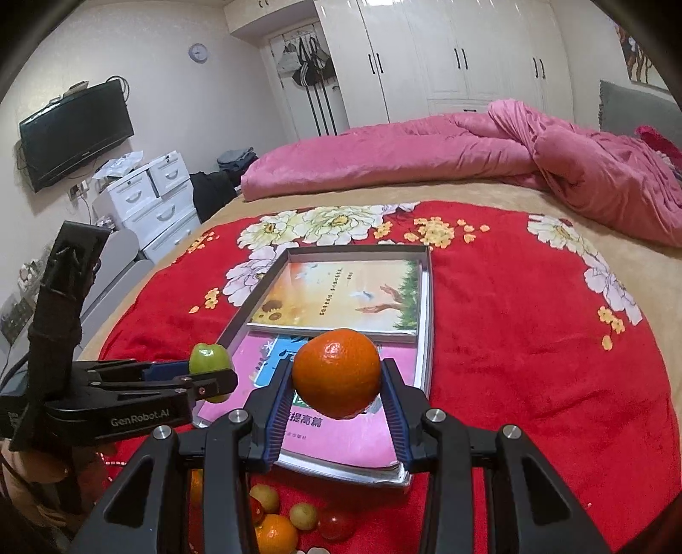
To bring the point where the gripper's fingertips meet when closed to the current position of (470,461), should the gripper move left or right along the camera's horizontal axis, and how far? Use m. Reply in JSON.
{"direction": "right", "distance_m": 0.035}

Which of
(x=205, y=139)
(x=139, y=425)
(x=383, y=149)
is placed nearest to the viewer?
(x=139, y=425)

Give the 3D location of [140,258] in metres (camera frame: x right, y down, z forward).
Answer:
(-1.038, -0.211, 1.073)

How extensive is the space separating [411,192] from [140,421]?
2.119ft

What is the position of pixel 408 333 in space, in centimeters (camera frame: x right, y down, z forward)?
(7.1, 3.6, 25.3)

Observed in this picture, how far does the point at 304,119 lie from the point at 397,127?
246.9cm

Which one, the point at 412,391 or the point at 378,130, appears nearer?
the point at 412,391

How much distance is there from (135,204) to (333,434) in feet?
4.895

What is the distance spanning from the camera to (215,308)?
36.6 centimetres

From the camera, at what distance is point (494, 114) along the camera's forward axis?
2.081 ft

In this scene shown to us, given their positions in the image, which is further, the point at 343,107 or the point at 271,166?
the point at 343,107

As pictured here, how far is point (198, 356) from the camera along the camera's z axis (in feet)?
0.589

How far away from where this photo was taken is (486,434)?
0.222 ft

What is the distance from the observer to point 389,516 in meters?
0.139

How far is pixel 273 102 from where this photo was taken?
2.541 meters

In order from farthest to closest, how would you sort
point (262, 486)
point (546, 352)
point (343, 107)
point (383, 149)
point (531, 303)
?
point (343, 107) > point (383, 149) > point (531, 303) > point (546, 352) > point (262, 486)

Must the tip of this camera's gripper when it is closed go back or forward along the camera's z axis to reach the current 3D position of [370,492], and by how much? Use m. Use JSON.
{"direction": "forward", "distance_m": 0.028}

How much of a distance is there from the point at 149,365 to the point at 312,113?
136.16 inches

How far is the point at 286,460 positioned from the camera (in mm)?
187

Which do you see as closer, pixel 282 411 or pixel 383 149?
pixel 282 411

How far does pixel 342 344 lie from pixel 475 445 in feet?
0.215

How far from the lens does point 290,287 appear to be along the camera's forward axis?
0.362m

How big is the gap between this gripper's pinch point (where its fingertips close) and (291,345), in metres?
0.170

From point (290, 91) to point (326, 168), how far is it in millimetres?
2923

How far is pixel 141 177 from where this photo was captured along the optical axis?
101.4 centimetres

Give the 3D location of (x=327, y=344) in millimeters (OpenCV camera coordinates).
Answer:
(-4, 19, 109)

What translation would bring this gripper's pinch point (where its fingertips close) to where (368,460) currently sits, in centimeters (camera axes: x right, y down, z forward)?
(2.3, 9.2, 4.9)
